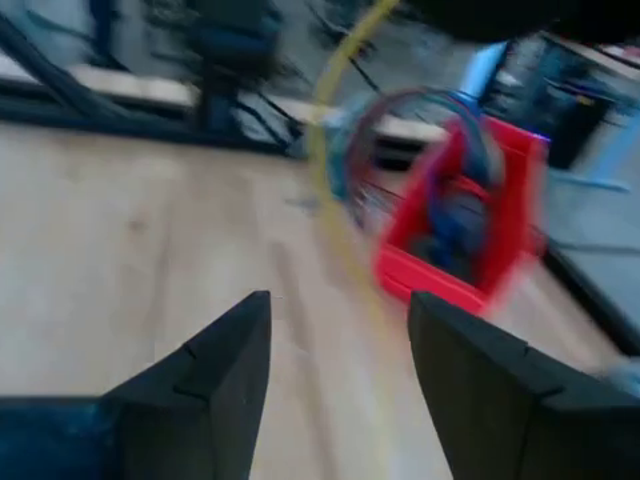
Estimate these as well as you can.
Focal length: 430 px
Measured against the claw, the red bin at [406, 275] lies right.
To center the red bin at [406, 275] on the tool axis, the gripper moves 8cm right and 10cm down.
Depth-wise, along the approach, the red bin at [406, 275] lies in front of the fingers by 23cm.
